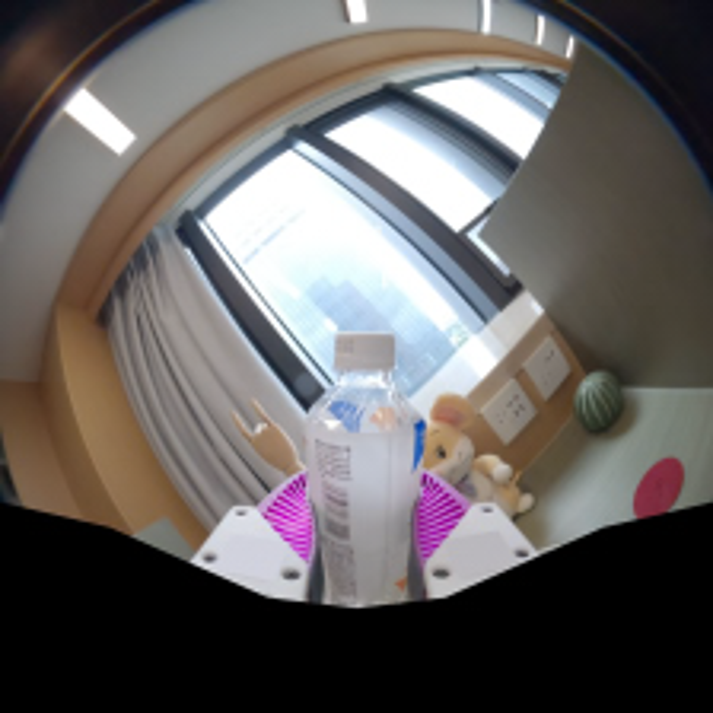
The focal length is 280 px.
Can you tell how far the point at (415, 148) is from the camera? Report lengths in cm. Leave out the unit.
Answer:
114.7
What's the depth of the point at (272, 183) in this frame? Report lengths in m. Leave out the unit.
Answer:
1.236
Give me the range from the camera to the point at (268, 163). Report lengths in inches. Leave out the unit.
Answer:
47.4
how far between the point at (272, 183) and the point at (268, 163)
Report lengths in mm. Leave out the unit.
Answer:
134
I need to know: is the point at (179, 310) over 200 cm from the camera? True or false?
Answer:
False
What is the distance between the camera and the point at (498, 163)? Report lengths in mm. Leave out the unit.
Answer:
1021
